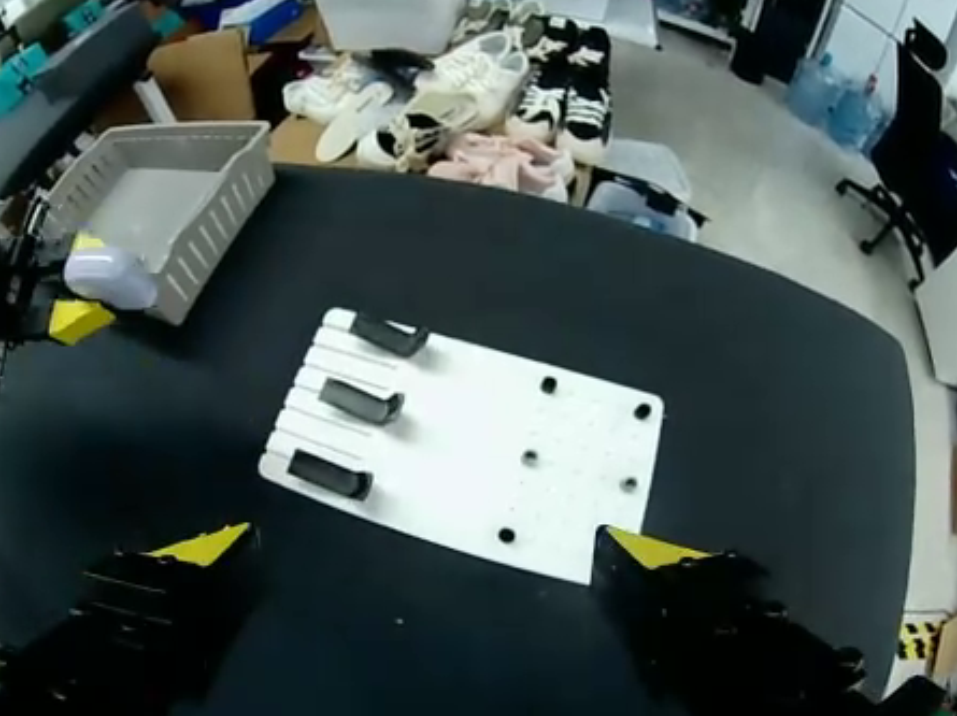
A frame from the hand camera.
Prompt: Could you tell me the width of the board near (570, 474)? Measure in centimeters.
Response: About 15.7 centimeters.

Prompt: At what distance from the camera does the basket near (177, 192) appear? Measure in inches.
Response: The camera is 20.1 inches from the basket near (177, 192).

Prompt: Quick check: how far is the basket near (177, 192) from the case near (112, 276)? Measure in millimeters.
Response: My estimate is 419 millimeters.

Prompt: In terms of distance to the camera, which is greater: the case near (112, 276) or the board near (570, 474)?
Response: The more distant is the board.

